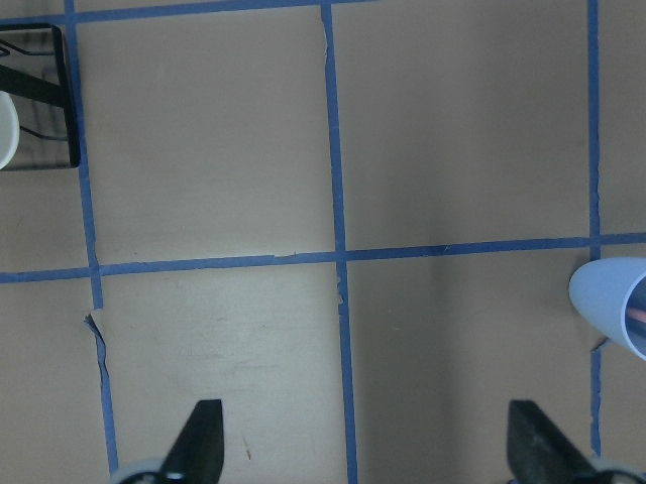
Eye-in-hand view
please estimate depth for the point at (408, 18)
The camera is 16.9 in from the point at (408, 18).

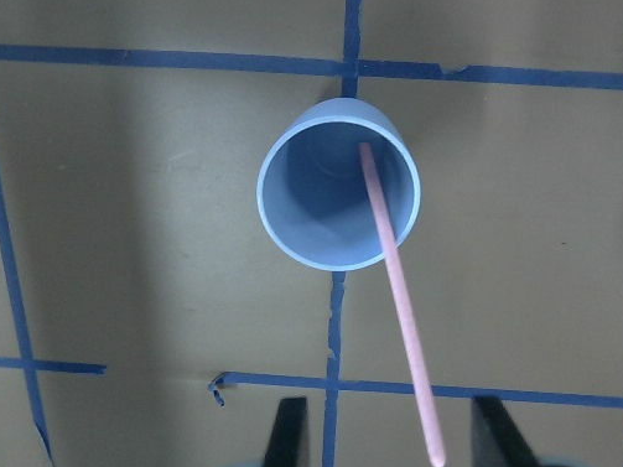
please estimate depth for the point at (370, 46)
The camera is 13.6 in from the point at (370, 46).

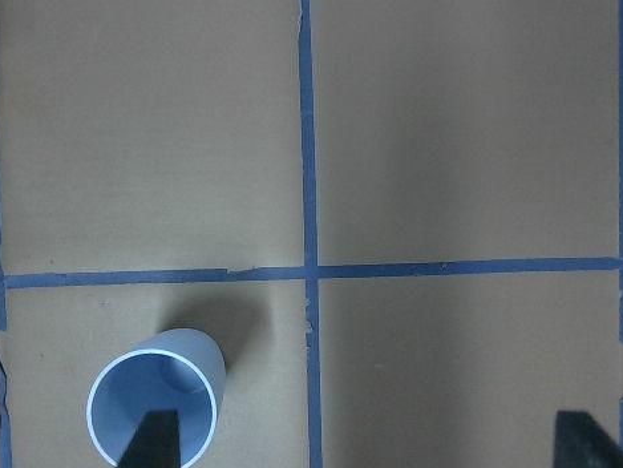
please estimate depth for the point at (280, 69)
The camera is 18.1 in from the point at (280, 69).

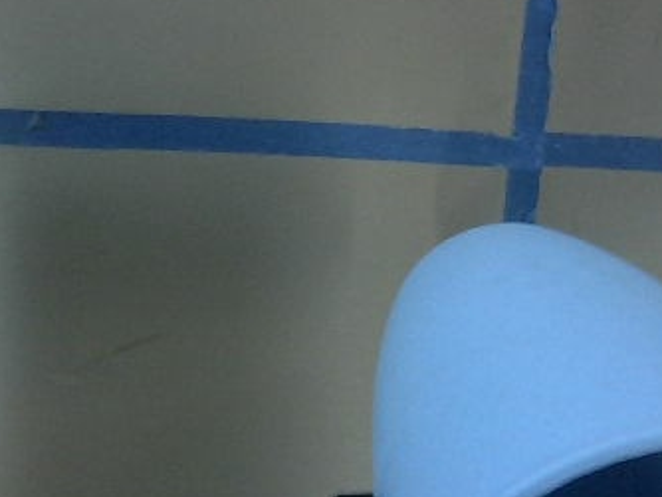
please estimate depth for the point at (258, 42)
The camera is 10.0 in from the point at (258, 42).

